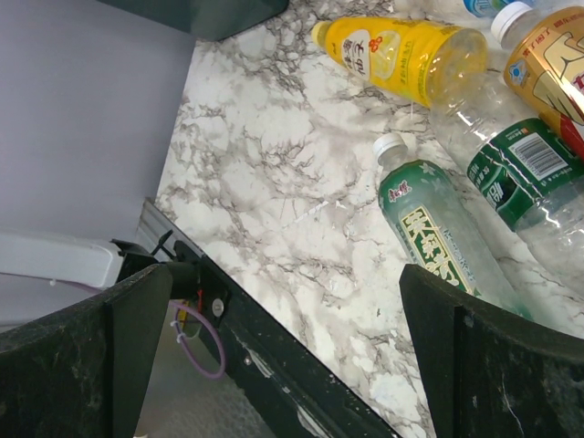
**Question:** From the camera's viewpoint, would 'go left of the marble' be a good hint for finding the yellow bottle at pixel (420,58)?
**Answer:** no

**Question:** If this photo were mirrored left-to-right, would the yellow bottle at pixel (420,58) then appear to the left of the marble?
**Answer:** yes

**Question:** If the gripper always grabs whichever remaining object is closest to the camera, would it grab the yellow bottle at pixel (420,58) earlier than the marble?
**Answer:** yes

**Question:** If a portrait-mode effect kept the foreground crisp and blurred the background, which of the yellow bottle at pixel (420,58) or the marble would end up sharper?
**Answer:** the yellow bottle

